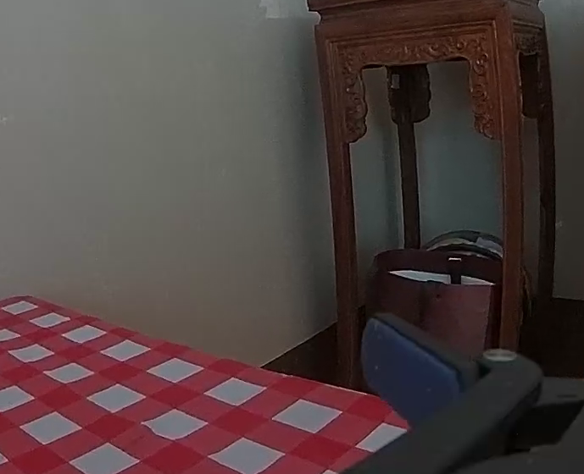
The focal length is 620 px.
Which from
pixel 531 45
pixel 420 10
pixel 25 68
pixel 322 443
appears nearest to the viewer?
pixel 322 443

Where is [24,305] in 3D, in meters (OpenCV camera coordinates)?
(-0.283, 0.078, 0.631)

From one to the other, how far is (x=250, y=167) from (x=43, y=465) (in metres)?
0.700

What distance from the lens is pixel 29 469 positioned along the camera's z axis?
33.8 centimetres

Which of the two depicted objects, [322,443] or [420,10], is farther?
[420,10]

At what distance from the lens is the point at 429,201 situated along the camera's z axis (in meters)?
1.269

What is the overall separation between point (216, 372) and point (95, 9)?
1.697 ft

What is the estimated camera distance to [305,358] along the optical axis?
1.139 m

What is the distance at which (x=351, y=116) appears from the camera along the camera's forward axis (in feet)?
3.096

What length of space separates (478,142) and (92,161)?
772 millimetres

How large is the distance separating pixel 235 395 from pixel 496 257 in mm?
743

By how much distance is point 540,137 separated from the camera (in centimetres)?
105.6

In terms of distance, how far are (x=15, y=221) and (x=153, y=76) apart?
28.3 centimetres

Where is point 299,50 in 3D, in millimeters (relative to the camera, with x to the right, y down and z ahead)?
(19, -325, 1078)

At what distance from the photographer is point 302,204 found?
3.621ft

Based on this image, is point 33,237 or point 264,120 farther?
point 264,120

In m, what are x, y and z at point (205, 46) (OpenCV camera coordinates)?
(-0.123, -0.281, 0.896)

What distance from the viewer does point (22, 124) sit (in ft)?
2.210

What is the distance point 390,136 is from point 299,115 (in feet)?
0.765

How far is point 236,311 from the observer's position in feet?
3.239

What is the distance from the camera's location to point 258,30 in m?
0.989

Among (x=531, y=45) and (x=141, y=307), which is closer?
(x=141, y=307)

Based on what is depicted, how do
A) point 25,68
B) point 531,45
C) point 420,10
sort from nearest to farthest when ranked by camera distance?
point 25,68 < point 420,10 < point 531,45
